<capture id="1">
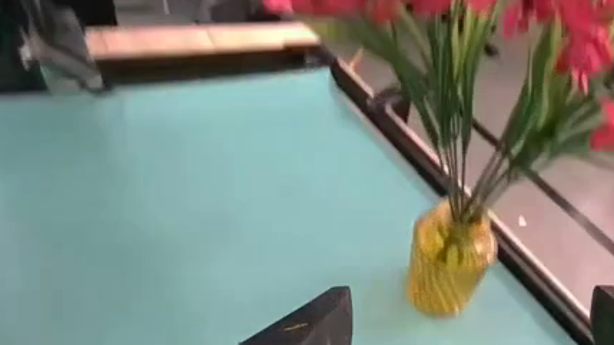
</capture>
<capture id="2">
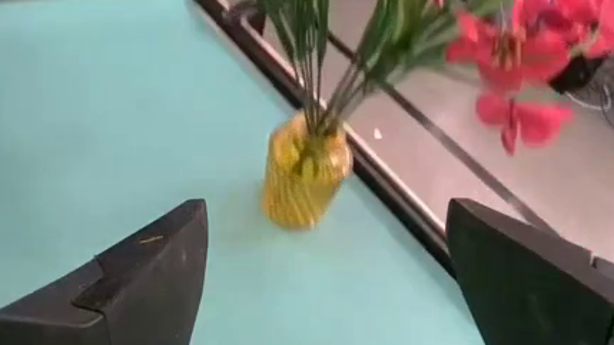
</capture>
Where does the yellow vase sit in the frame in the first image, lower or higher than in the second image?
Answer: lower
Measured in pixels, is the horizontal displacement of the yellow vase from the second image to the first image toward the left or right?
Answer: right
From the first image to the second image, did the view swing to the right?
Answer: yes
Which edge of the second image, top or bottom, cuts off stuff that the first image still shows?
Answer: top
